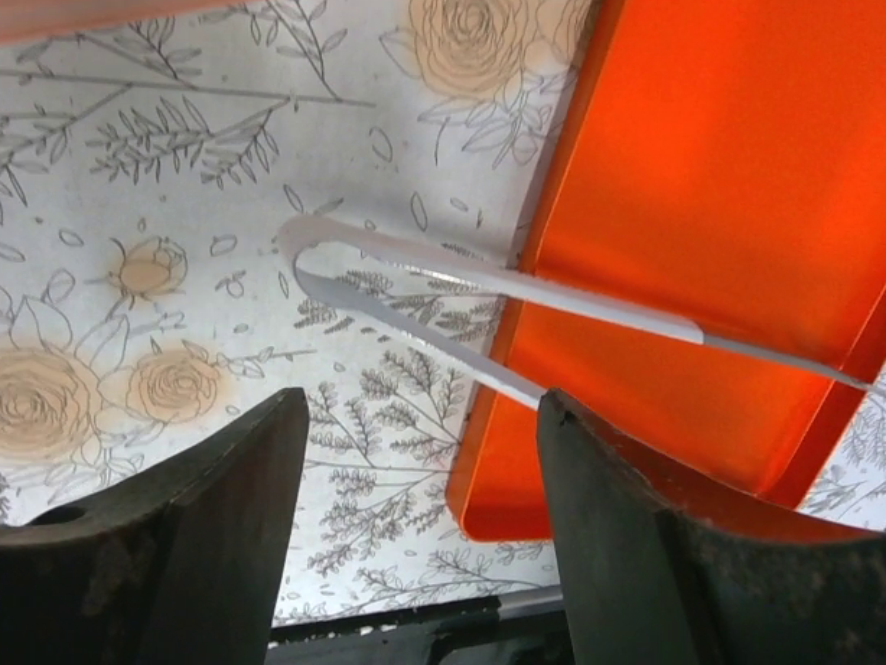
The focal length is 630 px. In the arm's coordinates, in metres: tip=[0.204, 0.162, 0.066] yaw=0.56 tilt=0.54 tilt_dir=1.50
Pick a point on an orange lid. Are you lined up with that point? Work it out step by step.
Orange lid: pixel (745, 189)
Going straight down, the gripper lands at: (356, 302)
Gap right in the picture ≈ 0.155 m
Gap up in the picture ≈ 0.025 m
Picture right, in the arm's axes = (cos(yaw), sin(yaw)) = (cos(0.56), sin(0.56)) = (0.847, 0.531)
Picture up, in the arm's axes = (-sin(yaw), cos(yaw)) = (-0.531, 0.847)
Move = gap right * picture right + gap up * picture up = 0.155 * (0.847, 0.531) + 0.025 * (-0.531, 0.847) = (0.118, 0.103) m
Target = tip + move = (0.204, 0.162) + (0.118, 0.103) = (0.322, 0.265) m
Distance to move = sqrt(0.118^2 + 0.103^2) = 0.157 m
Lined up (within 0.02 m)? 0.157 >= 0.02, so no
